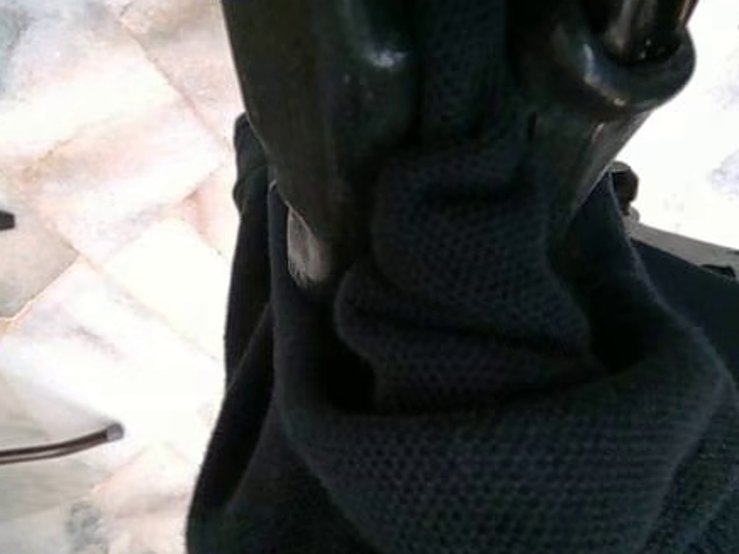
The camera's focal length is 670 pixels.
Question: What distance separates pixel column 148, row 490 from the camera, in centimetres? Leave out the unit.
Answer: 115.7

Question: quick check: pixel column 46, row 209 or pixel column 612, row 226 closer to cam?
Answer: pixel column 612, row 226

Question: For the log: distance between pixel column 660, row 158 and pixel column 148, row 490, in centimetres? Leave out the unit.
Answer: 96.4

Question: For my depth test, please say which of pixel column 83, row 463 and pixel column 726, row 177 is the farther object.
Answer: pixel column 83, row 463

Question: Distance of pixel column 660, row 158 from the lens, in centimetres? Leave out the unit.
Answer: 87.0

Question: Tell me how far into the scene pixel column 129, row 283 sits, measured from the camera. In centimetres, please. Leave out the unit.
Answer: 98.5

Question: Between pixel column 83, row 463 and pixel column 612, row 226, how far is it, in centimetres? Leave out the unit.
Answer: 121.8

